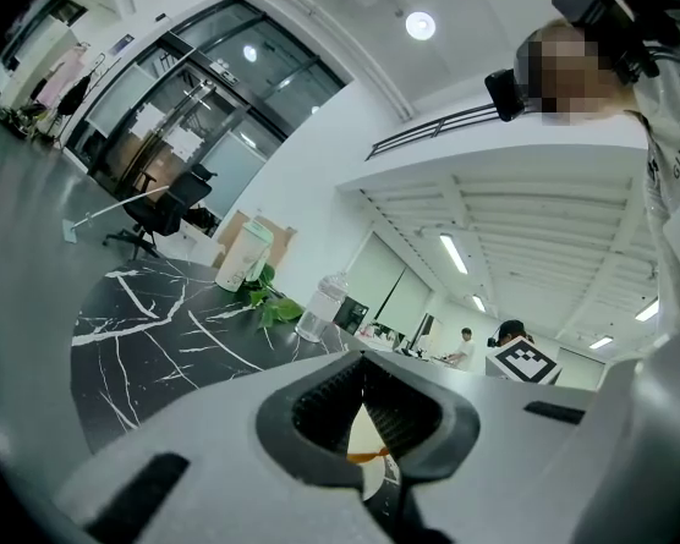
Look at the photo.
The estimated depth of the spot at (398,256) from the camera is 15 ft.
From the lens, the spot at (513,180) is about 4 ft away.
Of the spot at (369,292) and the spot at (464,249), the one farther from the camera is the spot at (369,292).
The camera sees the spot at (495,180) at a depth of 5 ft.
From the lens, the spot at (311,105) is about 9 ft away.
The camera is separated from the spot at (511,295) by 10 ft.
